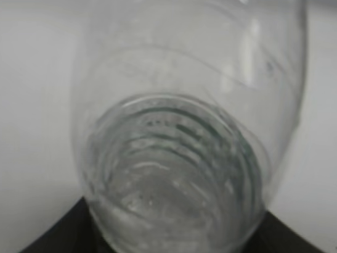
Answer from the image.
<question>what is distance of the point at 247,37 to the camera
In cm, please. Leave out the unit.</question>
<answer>33.2</answer>
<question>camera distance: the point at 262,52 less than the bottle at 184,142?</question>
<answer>No.</answer>
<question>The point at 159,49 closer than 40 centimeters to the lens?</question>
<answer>Yes.</answer>
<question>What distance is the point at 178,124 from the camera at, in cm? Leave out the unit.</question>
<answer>21.2</answer>
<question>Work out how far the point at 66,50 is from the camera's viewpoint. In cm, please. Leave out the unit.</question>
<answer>25.9</answer>
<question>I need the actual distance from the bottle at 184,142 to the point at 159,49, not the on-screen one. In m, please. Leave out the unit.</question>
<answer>0.130</answer>
